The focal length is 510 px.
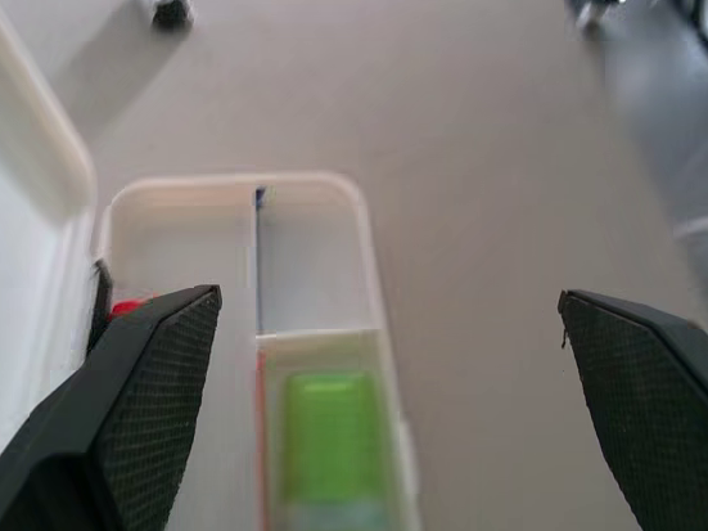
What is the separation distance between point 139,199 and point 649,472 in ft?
0.579

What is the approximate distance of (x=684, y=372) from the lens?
0.066 m

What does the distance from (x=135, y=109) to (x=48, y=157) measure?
4.5 centimetres

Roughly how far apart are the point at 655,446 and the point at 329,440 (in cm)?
9.4

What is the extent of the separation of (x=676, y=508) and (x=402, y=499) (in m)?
0.087

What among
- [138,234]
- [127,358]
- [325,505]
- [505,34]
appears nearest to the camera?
[127,358]

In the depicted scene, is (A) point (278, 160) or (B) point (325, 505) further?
(A) point (278, 160)

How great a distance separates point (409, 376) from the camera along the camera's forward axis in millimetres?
159

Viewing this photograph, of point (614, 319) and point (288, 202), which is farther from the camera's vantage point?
point (288, 202)

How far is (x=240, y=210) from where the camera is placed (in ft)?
0.619

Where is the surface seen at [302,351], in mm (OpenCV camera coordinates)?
(-16, 27, 160)

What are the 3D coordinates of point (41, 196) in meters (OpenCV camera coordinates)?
(-0.108, -0.024, 0.175)

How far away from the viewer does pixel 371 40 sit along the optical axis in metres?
0.247

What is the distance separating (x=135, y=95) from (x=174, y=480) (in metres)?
0.192

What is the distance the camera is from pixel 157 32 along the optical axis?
24.4 cm

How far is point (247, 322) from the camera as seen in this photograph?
16.4cm

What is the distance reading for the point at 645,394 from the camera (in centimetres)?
7.4

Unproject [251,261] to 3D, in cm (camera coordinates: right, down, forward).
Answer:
(-3.5, -0.1, 17.6)

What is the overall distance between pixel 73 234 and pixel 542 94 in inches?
8.06

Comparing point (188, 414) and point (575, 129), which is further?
point (575, 129)

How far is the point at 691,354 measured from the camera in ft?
0.224

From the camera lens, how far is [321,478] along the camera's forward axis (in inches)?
5.57

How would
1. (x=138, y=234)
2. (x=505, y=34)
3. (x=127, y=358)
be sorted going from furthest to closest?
(x=505, y=34) > (x=138, y=234) > (x=127, y=358)
